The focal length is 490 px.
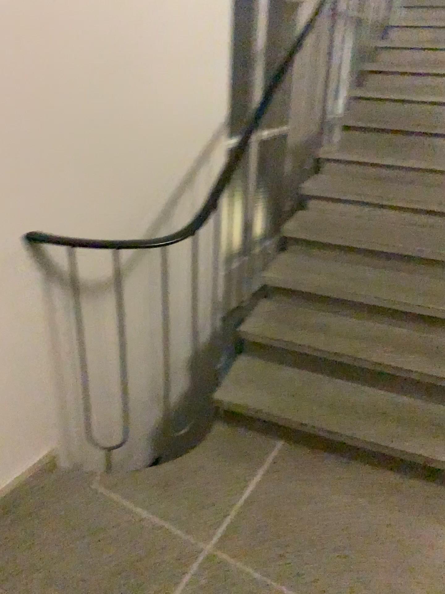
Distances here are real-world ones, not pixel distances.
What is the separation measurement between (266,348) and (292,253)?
527 millimetres

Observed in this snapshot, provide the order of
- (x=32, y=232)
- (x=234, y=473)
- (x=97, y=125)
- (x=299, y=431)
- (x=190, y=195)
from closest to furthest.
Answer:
1. (x=32, y=232)
2. (x=97, y=125)
3. (x=234, y=473)
4. (x=299, y=431)
5. (x=190, y=195)

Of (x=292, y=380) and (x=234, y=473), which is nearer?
(x=234, y=473)

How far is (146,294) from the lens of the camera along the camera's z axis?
2.21 meters

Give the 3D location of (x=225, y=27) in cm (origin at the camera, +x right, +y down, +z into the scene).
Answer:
(1, -121, 227)

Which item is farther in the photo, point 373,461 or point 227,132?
point 227,132

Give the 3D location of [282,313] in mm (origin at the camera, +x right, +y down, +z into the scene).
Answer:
(297, 110, 2393)

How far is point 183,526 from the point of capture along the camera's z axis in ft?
5.41

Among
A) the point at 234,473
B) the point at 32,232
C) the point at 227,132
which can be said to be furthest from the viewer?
the point at 227,132

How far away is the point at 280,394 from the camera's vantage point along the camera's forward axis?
210 cm

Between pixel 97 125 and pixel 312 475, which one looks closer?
pixel 97 125

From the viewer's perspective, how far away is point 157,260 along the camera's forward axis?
223 cm

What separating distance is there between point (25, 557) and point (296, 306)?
1.53 metres

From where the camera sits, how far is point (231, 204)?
2648mm

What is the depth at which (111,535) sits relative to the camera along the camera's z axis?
5.27 ft

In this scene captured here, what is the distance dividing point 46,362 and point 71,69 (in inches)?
38.2

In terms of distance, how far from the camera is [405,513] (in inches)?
68.5

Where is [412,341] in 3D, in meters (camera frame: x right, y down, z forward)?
(0.85, 0.22, 2.19)

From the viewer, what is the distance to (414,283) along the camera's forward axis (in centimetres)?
241

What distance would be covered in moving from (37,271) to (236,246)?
1.29m

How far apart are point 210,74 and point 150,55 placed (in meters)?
0.48

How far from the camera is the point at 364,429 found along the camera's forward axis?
1.94 m

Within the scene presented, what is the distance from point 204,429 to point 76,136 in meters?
1.90
